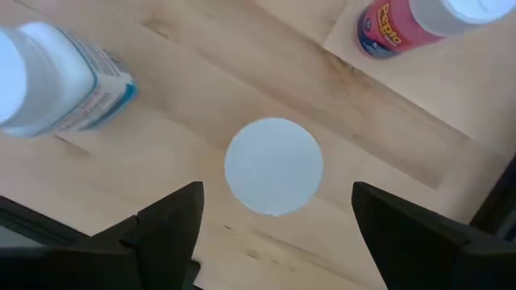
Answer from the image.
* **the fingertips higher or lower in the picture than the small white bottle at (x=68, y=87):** lower
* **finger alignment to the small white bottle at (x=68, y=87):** 0.090 m to the left, 0.041 m up
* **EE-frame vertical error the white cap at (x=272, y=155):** 0.013 m up
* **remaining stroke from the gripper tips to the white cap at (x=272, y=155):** 0.007 m
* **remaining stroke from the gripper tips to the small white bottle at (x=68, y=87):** 0.017 m
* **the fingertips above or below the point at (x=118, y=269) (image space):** above
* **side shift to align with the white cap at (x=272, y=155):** 0.004 m to the left
